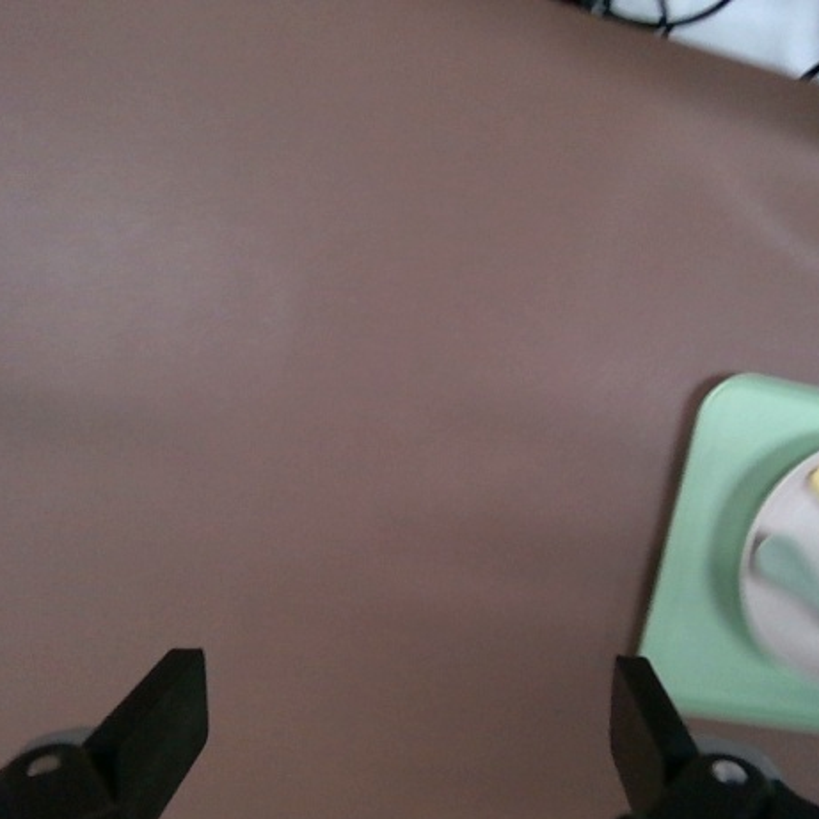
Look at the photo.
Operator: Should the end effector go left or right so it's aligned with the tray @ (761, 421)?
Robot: right
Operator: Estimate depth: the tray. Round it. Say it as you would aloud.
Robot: fifty-two centimetres
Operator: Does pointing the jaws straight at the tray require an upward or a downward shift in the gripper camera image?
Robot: up
